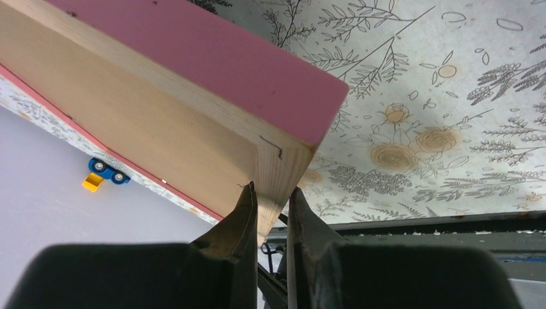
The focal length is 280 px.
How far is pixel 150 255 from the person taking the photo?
0.107 ft

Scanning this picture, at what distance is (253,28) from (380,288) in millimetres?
191

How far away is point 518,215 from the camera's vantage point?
24.9 centimetres

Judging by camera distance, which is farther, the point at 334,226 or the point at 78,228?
the point at 78,228

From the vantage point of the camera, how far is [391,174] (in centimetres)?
26.7

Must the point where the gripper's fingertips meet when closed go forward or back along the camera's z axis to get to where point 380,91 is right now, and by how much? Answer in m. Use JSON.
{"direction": "forward", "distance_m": 0.044}

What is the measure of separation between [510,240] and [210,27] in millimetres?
354

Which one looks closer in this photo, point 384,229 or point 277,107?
point 277,107

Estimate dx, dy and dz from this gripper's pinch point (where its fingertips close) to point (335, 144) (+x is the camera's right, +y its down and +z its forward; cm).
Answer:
(5.7, -3.1, 11.2)

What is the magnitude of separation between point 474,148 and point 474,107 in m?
0.042

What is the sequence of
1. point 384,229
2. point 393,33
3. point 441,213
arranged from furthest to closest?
point 384,229 → point 441,213 → point 393,33

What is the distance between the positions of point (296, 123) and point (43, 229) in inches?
30.29

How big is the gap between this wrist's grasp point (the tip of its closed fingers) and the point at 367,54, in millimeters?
104

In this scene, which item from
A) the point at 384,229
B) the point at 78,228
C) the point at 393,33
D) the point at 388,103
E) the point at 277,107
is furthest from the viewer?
the point at 78,228

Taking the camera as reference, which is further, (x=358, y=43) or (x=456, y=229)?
(x=456, y=229)

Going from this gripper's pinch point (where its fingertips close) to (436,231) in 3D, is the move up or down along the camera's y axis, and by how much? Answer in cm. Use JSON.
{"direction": "down", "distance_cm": 6.9}

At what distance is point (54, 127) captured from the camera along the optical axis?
566mm

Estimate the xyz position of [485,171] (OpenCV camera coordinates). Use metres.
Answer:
(0.166, 0.011, 0.218)

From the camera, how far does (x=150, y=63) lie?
76 millimetres

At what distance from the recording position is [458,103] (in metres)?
0.178

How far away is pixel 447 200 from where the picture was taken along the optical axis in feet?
0.882

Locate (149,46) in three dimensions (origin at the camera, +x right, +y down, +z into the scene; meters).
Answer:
(-0.034, -0.030, 0.075)

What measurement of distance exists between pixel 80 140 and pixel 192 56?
62.7cm

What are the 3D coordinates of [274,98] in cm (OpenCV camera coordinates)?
(0.0, -1.5, 7.2)

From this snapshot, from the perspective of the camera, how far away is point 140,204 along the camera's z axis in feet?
2.377

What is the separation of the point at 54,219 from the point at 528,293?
0.875 meters

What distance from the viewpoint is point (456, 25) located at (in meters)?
0.142
